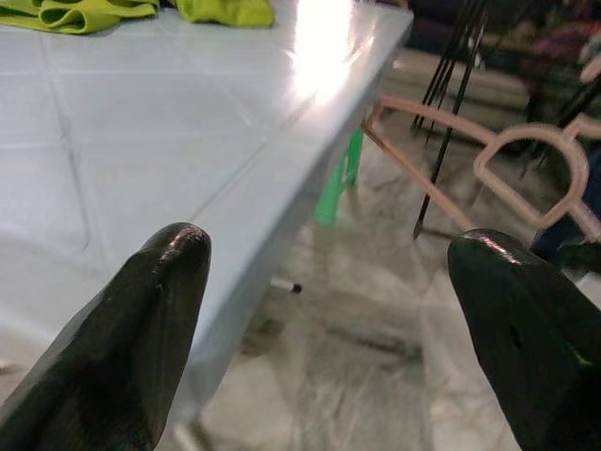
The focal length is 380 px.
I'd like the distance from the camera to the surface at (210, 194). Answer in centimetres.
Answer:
approximately 20.5 cm
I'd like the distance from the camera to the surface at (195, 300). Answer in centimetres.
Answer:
approximately 9.2 cm
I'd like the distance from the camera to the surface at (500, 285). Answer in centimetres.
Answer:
approximately 8.0 cm
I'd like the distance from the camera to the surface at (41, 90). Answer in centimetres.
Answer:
approximately 27.4 cm
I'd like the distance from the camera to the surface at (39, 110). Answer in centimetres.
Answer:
approximately 25.3 cm
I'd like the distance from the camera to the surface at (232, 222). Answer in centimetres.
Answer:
approximately 19.1 cm
